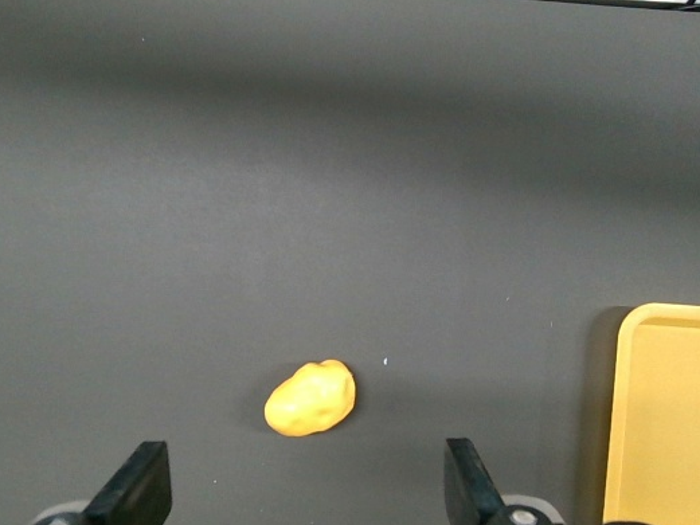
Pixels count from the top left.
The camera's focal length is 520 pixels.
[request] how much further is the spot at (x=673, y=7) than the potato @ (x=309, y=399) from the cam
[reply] 7.5 centimetres
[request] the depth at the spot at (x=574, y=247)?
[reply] 55.1 centimetres
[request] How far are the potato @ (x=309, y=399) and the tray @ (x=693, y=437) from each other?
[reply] 40.7 centimetres
